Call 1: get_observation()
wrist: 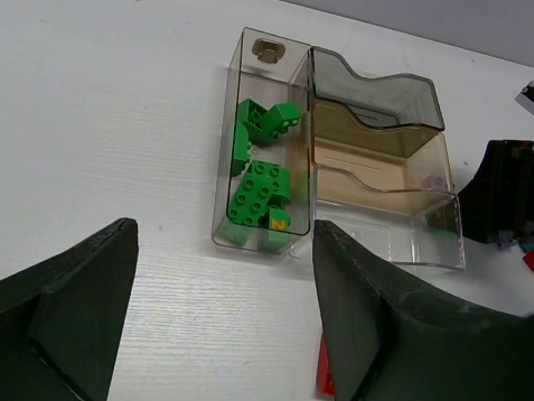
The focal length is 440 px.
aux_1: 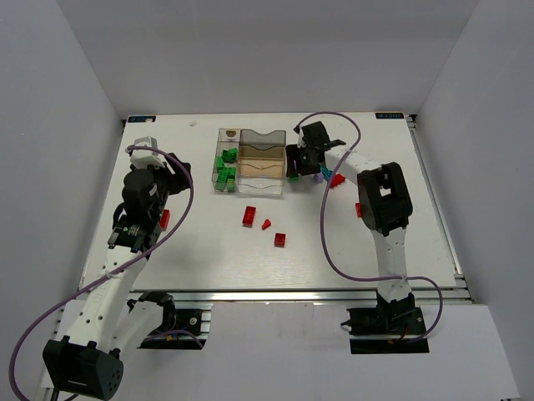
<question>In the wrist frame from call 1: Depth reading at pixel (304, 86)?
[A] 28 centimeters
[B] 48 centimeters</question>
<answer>[B] 48 centimeters</answer>
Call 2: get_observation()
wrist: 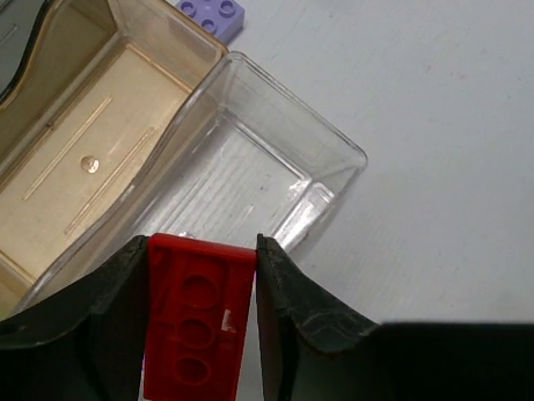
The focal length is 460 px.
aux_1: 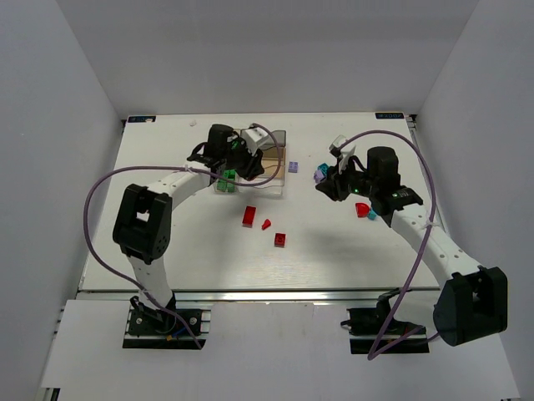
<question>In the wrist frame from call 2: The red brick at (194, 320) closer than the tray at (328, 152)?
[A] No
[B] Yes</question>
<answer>[B] Yes</answer>
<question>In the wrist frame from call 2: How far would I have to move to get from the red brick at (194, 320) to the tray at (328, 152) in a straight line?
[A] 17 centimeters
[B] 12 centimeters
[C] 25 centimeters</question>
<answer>[B] 12 centimeters</answer>
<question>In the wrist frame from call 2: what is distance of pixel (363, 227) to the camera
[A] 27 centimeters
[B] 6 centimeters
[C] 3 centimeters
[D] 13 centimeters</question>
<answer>[A] 27 centimeters</answer>
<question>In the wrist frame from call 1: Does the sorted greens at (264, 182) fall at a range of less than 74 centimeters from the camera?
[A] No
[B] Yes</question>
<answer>[B] Yes</answer>
